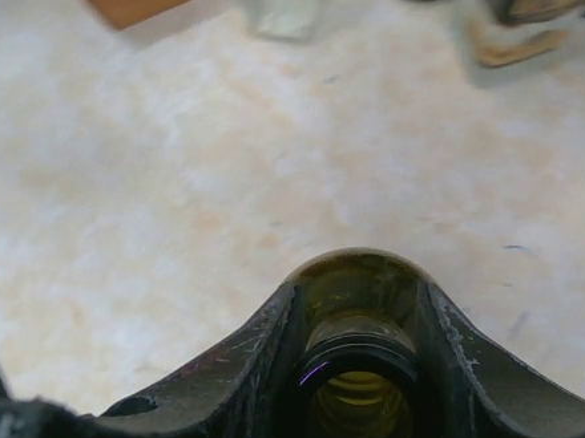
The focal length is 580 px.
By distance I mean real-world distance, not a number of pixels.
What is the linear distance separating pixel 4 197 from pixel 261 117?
198 mm

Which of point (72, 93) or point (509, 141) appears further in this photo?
point (72, 93)

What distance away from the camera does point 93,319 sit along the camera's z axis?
43.6 centimetres

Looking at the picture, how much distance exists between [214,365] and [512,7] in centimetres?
27.9

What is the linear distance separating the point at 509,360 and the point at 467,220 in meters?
0.329

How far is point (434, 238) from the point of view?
0.407 m

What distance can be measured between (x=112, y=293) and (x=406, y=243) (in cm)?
21.4

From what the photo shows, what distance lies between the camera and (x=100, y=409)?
0.425 meters

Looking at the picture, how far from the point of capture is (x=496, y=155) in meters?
0.409

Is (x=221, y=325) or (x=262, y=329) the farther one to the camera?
(x=221, y=325)

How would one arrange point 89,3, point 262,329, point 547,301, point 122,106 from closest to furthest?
point 262,329, point 547,301, point 89,3, point 122,106

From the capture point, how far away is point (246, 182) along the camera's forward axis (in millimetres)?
433

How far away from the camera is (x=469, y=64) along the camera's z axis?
1.382 ft

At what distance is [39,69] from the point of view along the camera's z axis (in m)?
0.469

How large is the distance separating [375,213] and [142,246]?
171mm

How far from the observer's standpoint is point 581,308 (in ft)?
1.263

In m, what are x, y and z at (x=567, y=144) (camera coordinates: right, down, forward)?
(0.204, -0.056, 0.402)

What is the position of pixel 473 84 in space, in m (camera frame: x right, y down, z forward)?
(0.137, -0.102, 0.419)

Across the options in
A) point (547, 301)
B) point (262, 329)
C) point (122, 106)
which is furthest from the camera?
point (122, 106)

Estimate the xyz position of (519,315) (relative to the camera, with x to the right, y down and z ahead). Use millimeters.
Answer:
(161, 69, 391)

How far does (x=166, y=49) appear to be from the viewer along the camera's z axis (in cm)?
45.7

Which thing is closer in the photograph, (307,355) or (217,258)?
(307,355)

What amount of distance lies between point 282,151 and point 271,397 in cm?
34.0
